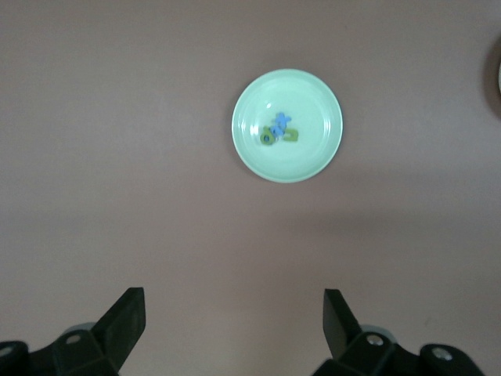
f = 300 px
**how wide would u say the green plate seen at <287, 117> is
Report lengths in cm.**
19.9 cm

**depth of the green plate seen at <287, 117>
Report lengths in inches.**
22.3 in

